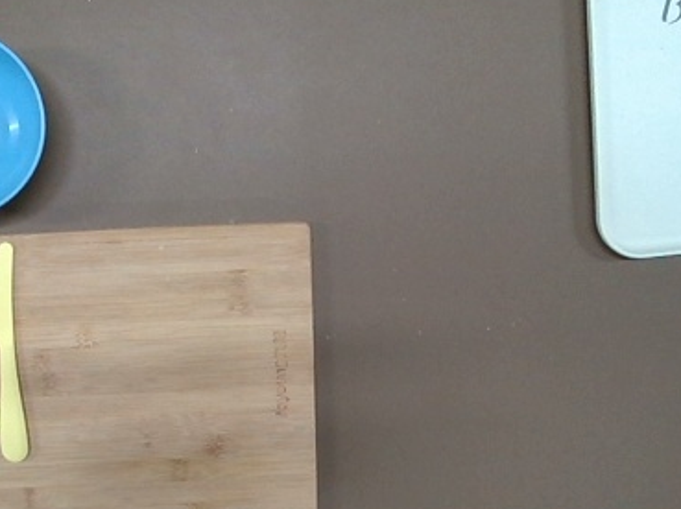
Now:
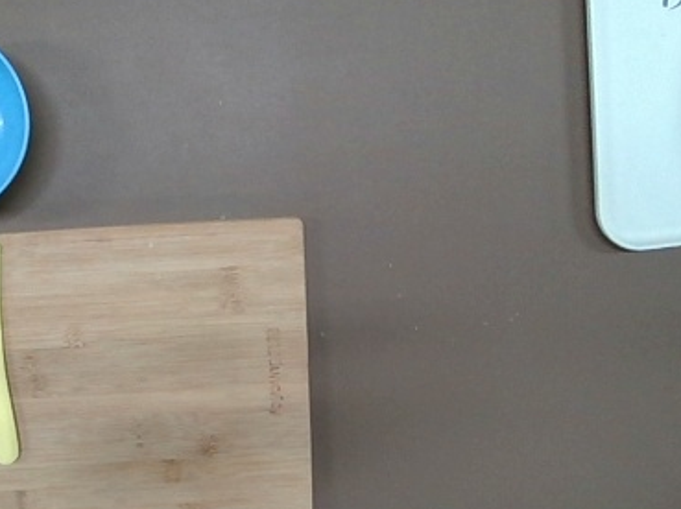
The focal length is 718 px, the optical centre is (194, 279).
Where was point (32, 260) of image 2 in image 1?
[44, 261]
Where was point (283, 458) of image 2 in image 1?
[288, 458]
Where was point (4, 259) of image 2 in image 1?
[17, 259]
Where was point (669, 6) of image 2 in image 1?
[668, 21]
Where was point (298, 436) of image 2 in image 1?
[303, 437]
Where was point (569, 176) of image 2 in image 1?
[570, 184]
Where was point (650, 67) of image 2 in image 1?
[650, 79]
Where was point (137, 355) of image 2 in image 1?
[146, 355]
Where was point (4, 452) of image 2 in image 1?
[14, 450]
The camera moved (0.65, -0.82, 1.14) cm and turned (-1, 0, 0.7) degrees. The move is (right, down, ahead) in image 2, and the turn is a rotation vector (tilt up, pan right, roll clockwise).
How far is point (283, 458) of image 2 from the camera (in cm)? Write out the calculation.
Same point in image 1: (288, 458)
Lens distortion: small
Without the rotation = (288, 458) rotated by (1, 0, -0.7) degrees = (290, 444)
Disparity in y = 444 − 458 = -14 px
Pixels from centre = 444 − 279 = 165 px
Depth = (focal length × move down − pixels from centre × move ahead) / disparity = (718 × (-0.82) − 165 × 1.14) / (-14) = (-588.76 − 188.1) / (-14) = -776.86 / (-14) = 55.5 cm
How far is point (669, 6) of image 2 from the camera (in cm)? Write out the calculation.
Same point in image 1: (668, 21)
Lens distortion: small
Without the rotation = (668, 21) rotated by (1, 0, -0.7) degrees = (668, 1)
Disparity in y = 1 − 6 = -5 px, too small to triangulate
Estimated depth ≈ 53.3 cm
